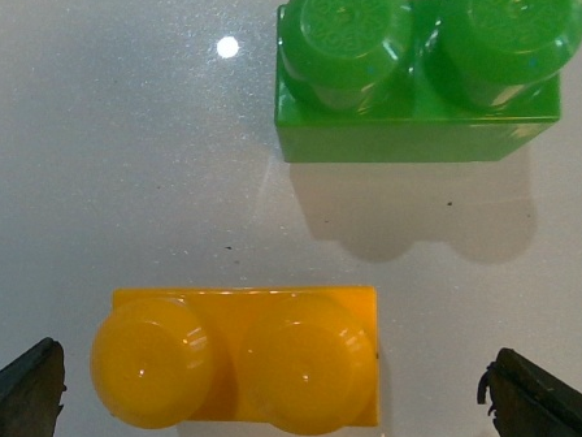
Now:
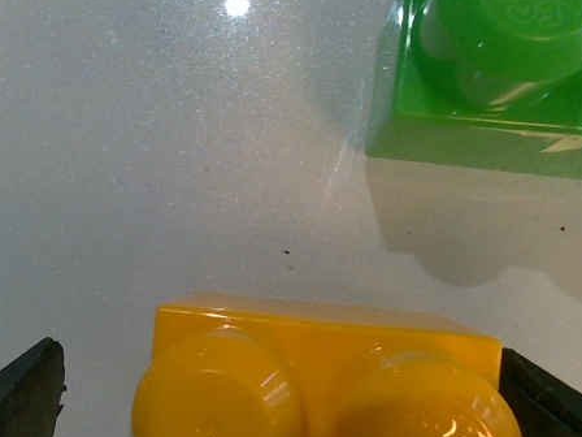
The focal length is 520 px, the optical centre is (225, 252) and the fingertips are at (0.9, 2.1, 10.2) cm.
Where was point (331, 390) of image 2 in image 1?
[246, 337]
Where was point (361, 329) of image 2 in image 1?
[269, 291]
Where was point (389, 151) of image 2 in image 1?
[299, 156]
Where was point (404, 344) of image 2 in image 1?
[302, 298]
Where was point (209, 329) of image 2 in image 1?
[147, 298]
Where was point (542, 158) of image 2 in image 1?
[409, 147]
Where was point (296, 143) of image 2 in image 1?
[233, 160]
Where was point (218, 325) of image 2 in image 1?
[158, 298]
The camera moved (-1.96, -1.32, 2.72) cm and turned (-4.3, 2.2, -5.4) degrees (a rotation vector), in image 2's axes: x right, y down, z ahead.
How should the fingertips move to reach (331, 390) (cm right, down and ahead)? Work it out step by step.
Same point in image 1: (246, 337)
Lens distortion: small
With the camera's turn undone = (246, 337) rotated by (4.3, -2.2, 5.4) degrees = (220, 298)
Parallax in x = 220 − 331 = -111 px
Pixels from centre = 220 − 225 = -5 px
Depth = (focal length × move right − pixels from centre × move ahead) ÷ parallax = (520 × (-1.96) − (-5) × 2.72) ÷ (-111) = (-1019.2 − (-13.6)) ÷ (-111) = -1005.6 ÷ (-111) = 9.1 cm
Right of the camera = (x − centre x) × depth ÷ focal length = (331 − 225) × 9.1 ÷ 520 = 1.9 cm
Down from the camera = (y − centre y) × depth ÷ focal length = (390 − 252) × 9.1 ÷ 520 = 2.4 cm
Offset = (right, down, depth) − fingertips = (1.9, 2.4, 9.1) − (0.9, 2.1, 10.2) = (1.0, 0.3, -1.1) cm
Between the fingers? yes
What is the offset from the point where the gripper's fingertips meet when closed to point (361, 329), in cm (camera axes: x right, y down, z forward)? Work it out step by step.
Same point in image 1: (269, 291)
Lens distortion: small
With the camera's turn undone = (269, 291) rotated by (4.3, -2.2, 5.4) degrees = (247, 255)
Parallax in x = 247 − 361 = -114 px
Pixels from centre = 247 − 225 = 22 px
Depth = (focal length × move right − pixels from centre × move ahead) ÷ parallax = (520 × (-1.96) − 22 × 2.72) ÷ (-114) = (-1019.2 − 59.84) ÷ (-114) = -1079.04 ÷ (-114) = 9.5 cm
Right of the camera = (x − centre x) × depth ÷ focal length = (361 − 225) × 9.5 ÷ 520 = 2.5 cm
Down from the camera = (y − centre y) × depth ÷ focal length = (329 − 252) × 9.5 ÷ 520 = 1.4 cm
Offset = (right, down, depth) − fingertips = (2.5, 1.4, 9.5) − (0.9, 2.1, 10.2) = (1.6, -0.7, -0.7) cm
Between the fingers? maybe
